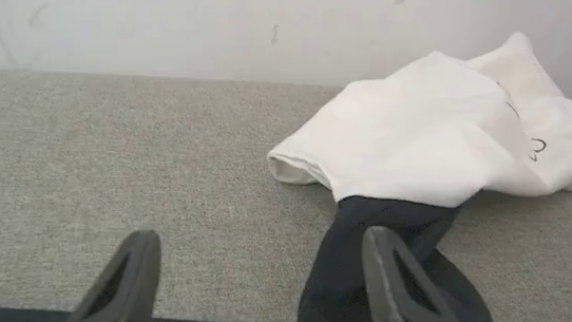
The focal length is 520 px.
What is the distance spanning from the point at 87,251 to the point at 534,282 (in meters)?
0.20

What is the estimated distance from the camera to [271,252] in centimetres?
22.6

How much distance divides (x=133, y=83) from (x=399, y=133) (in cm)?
19.5

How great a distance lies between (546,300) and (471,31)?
40.4 centimetres

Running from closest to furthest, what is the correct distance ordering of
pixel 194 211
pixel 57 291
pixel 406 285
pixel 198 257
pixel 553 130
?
1. pixel 406 285
2. pixel 57 291
3. pixel 198 257
4. pixel 194 211
5. pixel 553 130

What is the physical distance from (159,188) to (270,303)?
0.09m

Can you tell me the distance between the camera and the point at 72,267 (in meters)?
0.20

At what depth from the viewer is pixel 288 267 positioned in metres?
0.22

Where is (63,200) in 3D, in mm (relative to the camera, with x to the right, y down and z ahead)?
(-103, 18, 238)

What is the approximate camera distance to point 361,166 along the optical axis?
247mm

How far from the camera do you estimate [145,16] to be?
1.634ft

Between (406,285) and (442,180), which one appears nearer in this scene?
(406,285)

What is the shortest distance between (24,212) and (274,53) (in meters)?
0.36

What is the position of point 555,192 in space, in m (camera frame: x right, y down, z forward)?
(0.157, 0.019, 0.303)

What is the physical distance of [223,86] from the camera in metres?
0.38

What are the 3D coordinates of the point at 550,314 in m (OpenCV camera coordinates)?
(0.113, 0.066, 0.222)

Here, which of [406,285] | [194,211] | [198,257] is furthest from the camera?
[194,211]

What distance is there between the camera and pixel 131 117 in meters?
0.32

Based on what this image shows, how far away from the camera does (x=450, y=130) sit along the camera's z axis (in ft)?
0.82

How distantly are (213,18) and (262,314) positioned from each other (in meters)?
0.38

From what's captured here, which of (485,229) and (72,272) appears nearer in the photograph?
(72,272)

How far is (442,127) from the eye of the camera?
0.26m

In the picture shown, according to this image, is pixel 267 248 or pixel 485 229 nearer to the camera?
pixel 267 248
